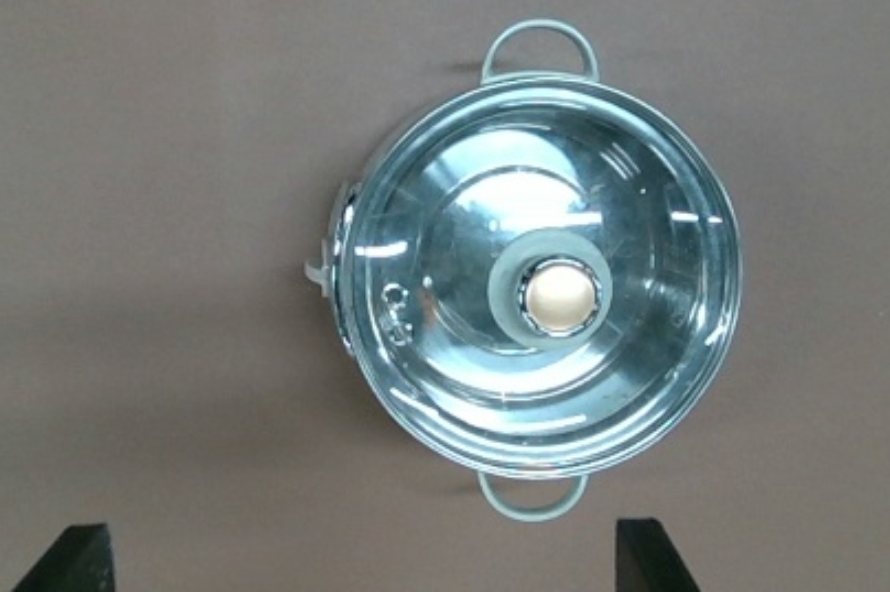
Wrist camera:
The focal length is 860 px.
To center the gripper on the pot near [527, 271], go left or right? right
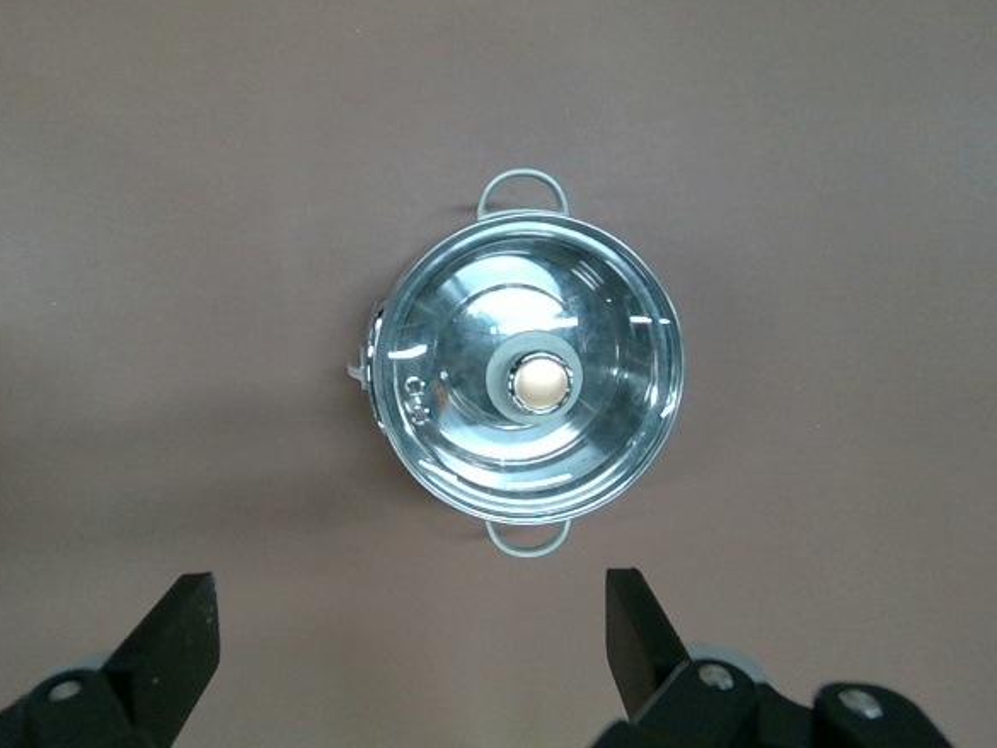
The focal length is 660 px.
To center the gripper on the pot near [517, 368], go left or right? right
